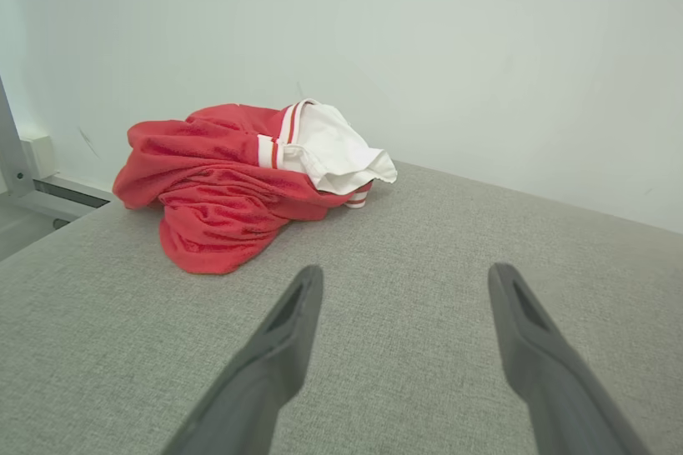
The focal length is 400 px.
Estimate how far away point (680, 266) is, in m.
0.376
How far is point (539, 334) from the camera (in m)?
0.083
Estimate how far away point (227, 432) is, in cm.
6.3
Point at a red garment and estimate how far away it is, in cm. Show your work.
Position in the image: (231, 199)
Opposite edges: (200, 111), (269, 242)
Span in pixels = sqrt((269 - 200)^2 + (242 - 111)^2) = 148 px
Real span ≈ 10.6 cm
Depth = focal length * real span / span in pixels = 400 * 10.6 / 148 = 28.6 cm
